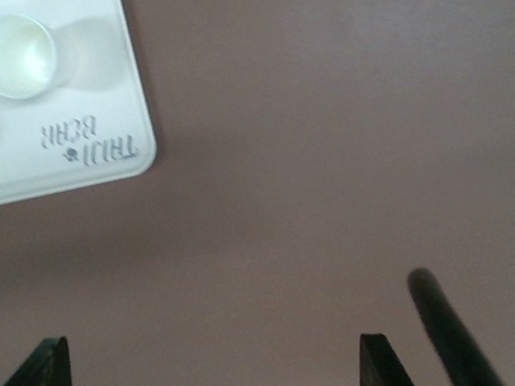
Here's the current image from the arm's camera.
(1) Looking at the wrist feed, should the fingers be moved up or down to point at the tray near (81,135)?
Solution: up
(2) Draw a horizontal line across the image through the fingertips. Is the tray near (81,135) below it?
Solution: no
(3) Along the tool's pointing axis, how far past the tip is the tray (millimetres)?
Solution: 383 millimeters
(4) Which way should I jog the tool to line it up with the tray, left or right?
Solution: left
